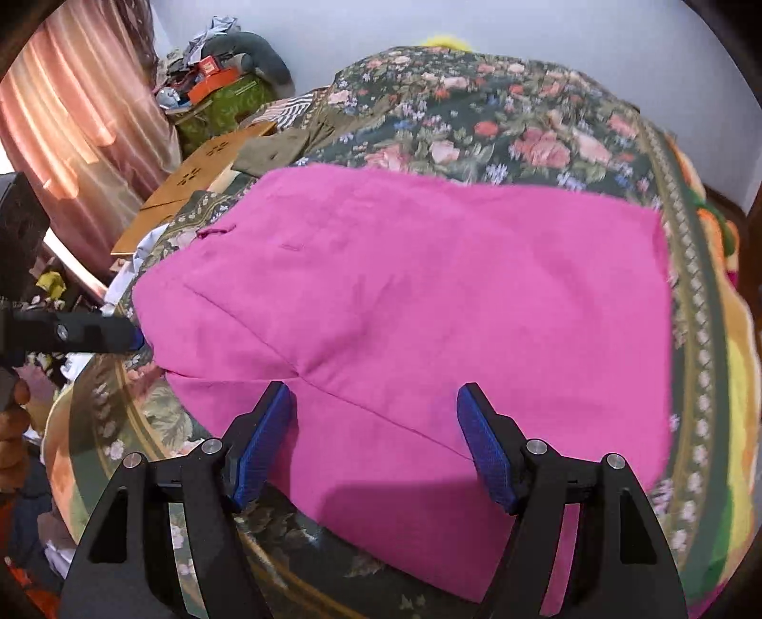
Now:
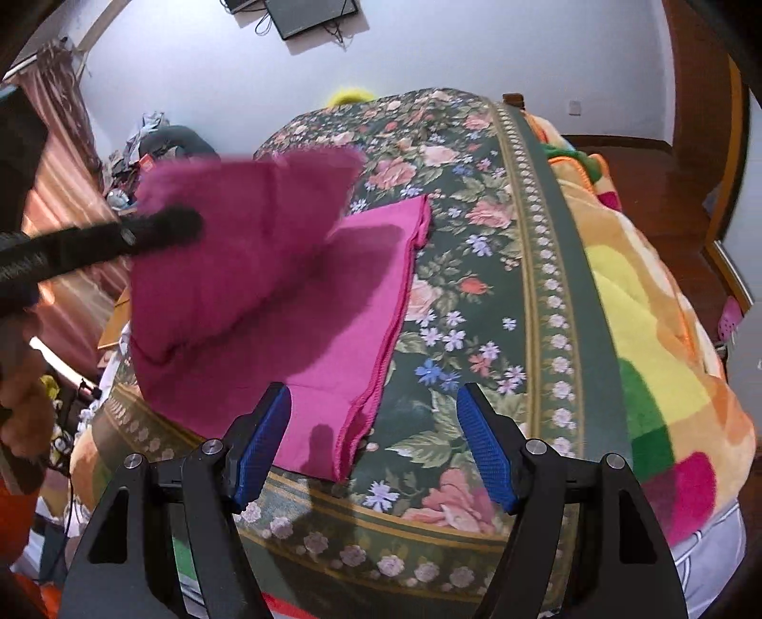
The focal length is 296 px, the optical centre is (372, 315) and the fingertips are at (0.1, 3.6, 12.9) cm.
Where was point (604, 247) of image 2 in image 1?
[734, 342]
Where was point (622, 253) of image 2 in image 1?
[742, 354]
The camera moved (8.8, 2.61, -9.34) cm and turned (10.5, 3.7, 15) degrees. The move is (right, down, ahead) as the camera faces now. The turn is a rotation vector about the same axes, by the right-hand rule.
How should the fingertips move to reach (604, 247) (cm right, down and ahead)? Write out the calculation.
Match in image 1: (734, 342)
Lens distortion: too large to triangulate
Estimated depth ≈ 21.3 cm
Right of the camera ≈ 22.2 cm
Down from the camera ≈ -6.6 cm
From the fingertips = (right, down, depth) − fingertips = (22.2, -6.6, 21.3) − (0.1, 3.6, 12.9) = (22.1, -10.2, 8.4) cm
Would the fingertips close on that exact spot? no
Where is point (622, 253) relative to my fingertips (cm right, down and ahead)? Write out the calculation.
Match in image 1: (742, 354)
Lens distortion: too large to triangulate
Estimated depth ≈ 20.2 cm
Right of the camera ≈ 24.0 cm
Down from the camera ≈ -6.0 cm
From the fingertips = (right, down, depth) − fingertips = (24.0, -6.0, 20.2) − (0.1, 3.6, 12.9) = (23.9, -9.6, 7.3) cm
Would the fingertips close on that exact spot? no
